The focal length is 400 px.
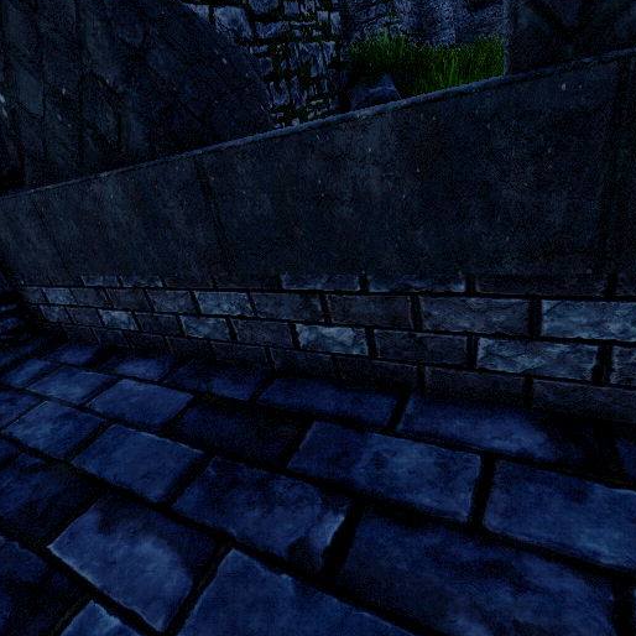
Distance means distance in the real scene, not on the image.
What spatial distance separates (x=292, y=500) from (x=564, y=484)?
801 millimetres

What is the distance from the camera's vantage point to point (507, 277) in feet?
4.16

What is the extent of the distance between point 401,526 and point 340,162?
1136mm

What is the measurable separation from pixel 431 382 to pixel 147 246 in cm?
149

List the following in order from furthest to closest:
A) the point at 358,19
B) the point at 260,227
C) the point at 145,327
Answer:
the point at 358,19, the point at 145,327, the point at 260,227

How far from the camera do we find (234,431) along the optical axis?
1.65 m

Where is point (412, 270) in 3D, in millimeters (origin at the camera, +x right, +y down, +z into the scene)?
(322, -164, 1386)

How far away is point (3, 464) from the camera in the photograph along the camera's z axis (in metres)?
1.76

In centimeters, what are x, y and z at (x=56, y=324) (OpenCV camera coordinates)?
(-199, 5, 289)

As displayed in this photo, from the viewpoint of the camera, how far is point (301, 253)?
1557 millimetres

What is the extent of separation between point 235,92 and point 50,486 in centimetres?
244

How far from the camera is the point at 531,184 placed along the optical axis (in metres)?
1.11

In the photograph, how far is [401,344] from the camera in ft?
5.14

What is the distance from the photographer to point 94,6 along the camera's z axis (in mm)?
1754

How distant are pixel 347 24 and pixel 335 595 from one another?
17280 millimetres

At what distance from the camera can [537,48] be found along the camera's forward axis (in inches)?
46.6

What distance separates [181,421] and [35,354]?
175cm

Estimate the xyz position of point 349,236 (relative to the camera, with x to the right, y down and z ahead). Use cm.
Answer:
(11, -29, 143)

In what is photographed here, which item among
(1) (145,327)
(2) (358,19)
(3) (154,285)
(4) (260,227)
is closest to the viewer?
(4) (260,227)

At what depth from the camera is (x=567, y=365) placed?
1.32m

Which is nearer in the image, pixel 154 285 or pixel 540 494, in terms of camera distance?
pixel 540 494

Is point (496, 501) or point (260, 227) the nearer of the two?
point (496, 501)

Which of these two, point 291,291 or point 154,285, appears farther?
point 154,285
